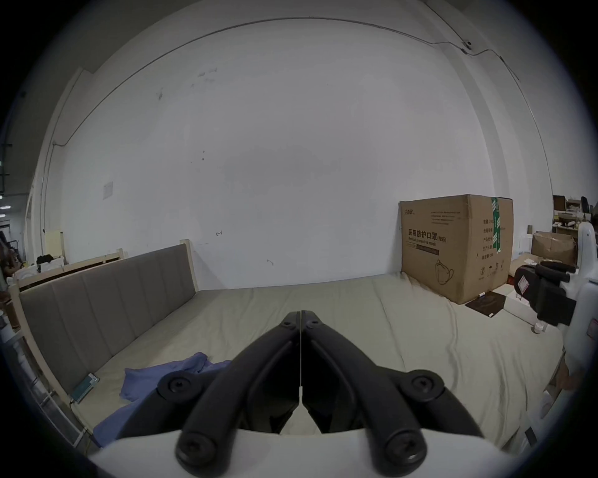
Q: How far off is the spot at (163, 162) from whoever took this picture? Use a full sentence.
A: In this image, the depth of the spot at (163, 162) is roughly 1.064 m.
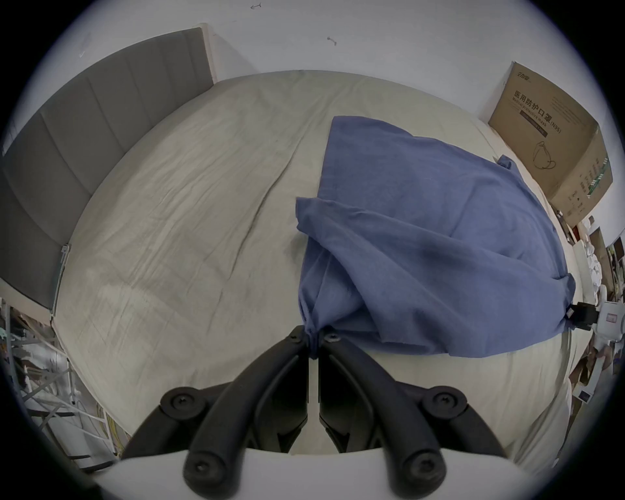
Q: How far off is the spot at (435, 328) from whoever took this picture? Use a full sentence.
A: In this image, the depth of the spot at (435, 328) is roughly 0.118 m.
